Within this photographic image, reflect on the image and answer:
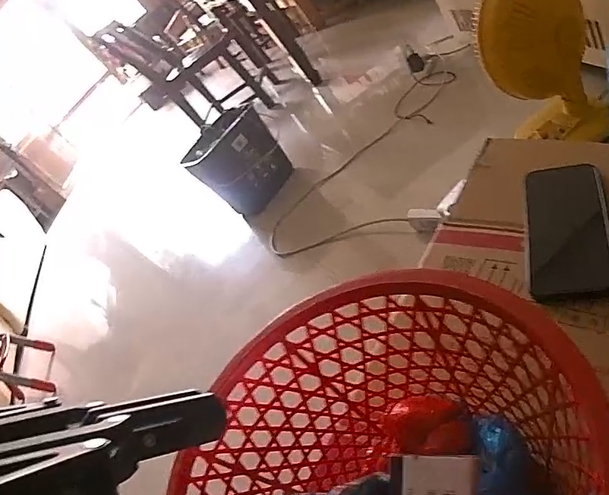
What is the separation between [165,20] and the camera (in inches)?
144.96

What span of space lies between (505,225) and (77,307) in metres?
2.388

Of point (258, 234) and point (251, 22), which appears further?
point (251, 22)

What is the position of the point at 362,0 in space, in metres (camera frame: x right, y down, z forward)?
(0.299, -1.734, 2.873)

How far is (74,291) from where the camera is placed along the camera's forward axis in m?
2.472

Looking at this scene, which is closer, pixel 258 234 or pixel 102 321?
pixel 258 234

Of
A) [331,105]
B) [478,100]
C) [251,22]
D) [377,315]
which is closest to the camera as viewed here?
[377,315]

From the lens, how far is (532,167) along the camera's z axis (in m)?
0.398

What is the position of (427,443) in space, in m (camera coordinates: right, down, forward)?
(0.066, 0.106, 0.231)

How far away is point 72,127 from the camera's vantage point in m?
4.327

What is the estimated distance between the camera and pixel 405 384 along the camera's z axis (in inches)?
10.46

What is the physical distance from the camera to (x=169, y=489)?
22.7cm

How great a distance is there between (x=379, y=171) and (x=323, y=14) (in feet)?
6.894

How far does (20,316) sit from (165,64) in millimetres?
1937

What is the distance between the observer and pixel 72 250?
303.5 cm

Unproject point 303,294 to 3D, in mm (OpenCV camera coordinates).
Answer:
(-3, 116, 1162)

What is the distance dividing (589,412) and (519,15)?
3.017 feet

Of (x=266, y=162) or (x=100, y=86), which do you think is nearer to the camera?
(x=266, y=162)

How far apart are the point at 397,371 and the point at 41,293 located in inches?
136.16

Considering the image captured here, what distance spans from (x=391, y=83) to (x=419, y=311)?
1.631 meters

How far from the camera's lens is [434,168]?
1186mm

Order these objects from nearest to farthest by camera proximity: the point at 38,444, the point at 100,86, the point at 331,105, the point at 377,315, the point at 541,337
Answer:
the point at 38,444, the point at 541,337, the point at 377,315, the point at 331,105, the point at 100,86

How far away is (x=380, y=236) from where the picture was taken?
113.0 cm
